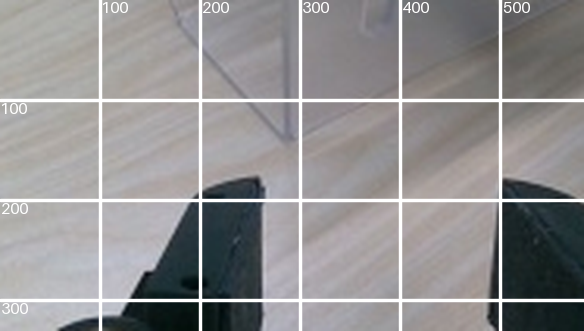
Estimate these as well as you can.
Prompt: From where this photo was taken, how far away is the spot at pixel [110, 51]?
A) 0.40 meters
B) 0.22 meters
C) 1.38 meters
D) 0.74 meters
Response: B

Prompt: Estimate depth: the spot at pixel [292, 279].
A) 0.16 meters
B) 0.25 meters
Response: A

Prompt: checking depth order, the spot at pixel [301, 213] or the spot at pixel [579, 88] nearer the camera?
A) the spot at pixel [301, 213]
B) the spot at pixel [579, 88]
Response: A

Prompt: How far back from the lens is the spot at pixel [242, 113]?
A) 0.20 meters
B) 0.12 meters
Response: A

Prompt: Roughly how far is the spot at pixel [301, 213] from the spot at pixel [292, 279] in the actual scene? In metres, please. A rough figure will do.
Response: 0.02 meters

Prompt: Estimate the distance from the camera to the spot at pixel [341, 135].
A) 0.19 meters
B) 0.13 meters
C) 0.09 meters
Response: A

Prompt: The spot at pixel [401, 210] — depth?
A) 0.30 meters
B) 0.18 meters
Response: B

